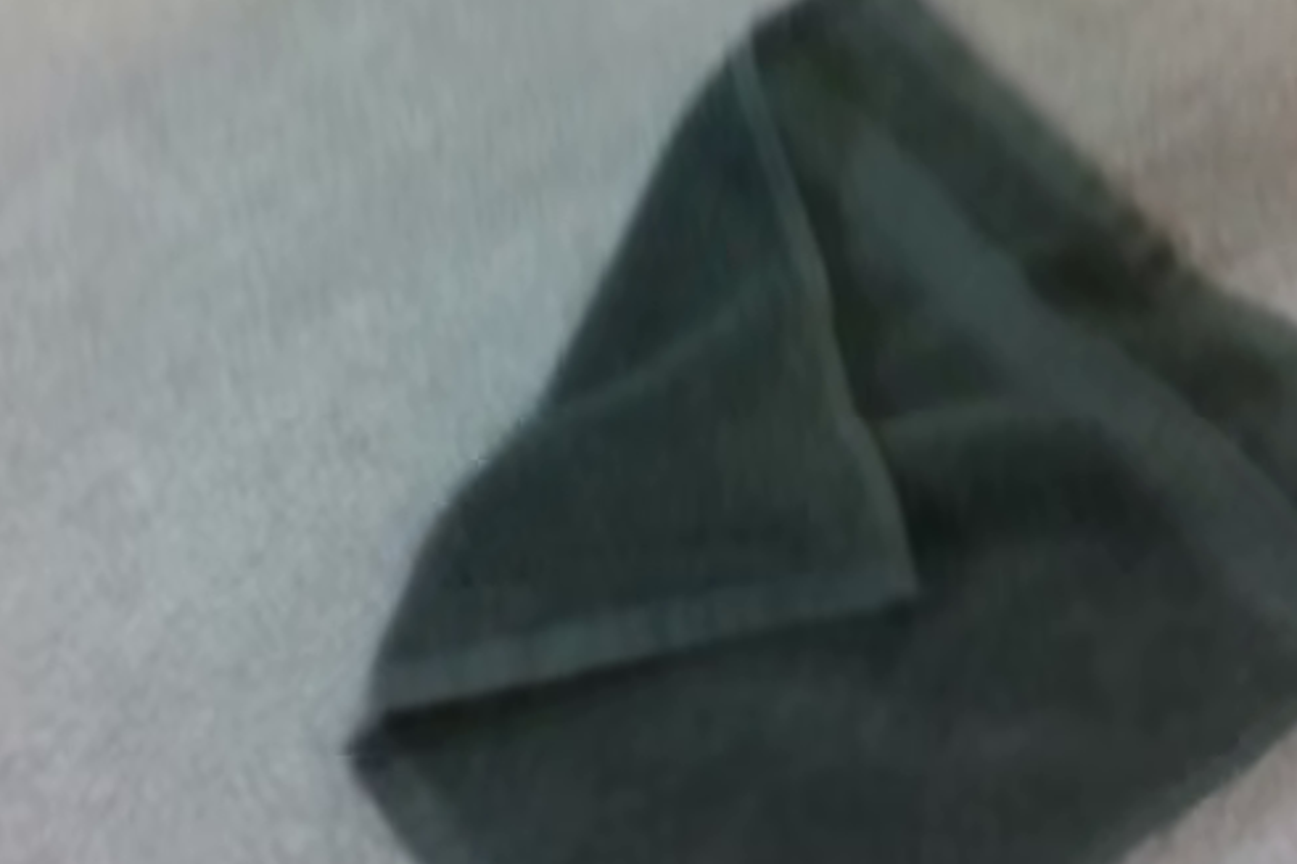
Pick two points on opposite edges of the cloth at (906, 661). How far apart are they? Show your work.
Real size ~ 19.9 cm
Opposite edges: (579, 334), (1108, 863)
Size in the image = sqrt((1108 - 579)**2 + (863 - 334)**2) = 748 px
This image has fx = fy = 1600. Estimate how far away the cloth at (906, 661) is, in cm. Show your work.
Distance from the camera = focal length * real size / size in the image = 1600 * 19.9 / 748 = 42.6 cm
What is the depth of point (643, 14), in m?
0.526
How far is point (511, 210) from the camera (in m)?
0.493
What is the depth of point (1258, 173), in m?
0.521
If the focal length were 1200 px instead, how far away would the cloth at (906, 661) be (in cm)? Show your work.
Distance from the camera = focal length * real size / size in the image = 1200 * 19.9 / 748 = 31.9 cm
